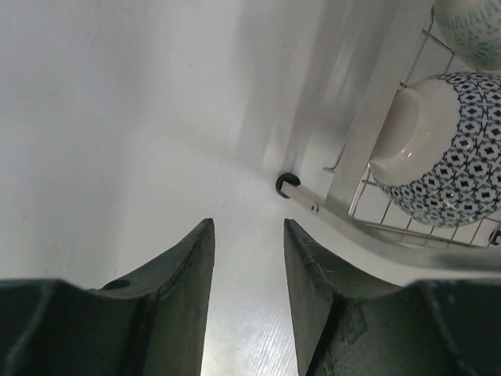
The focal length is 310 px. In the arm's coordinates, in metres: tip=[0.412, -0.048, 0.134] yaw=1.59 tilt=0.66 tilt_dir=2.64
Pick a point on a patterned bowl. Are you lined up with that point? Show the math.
Patterned bowl: pixel (435, 162)
Going straight down, the gripper lands at: (198, 170)
Offset right in the picture ≈ 0.121 m
Offset up in the picture ≈ 0.022 m
Picture right, in the arm's axes = (cos(yaw), sin(yaw)) = (cos(1.59), sin(1.59)) = (-0.019, 1.000)
Picture up, in the arm's axes = (-sin(yaw), cos(yaw)) = (-1.000, -0.019)
Move = offset right · picture right + offset up · picture up = 0.121 · (-0.019, 1.000) + 0.022 · (-1.000, -0.019) = (-0.024, 0.121) m
Goal = tip + move = (0.412, -0.048) + (-0.024, 0.121) = (0.388, 0.073) m
Distance to move = √((-0.024)² + 0.121²) = 0.123 m
Lined up (within 0.02 m)? 0.123 ≥ 0.02, so no
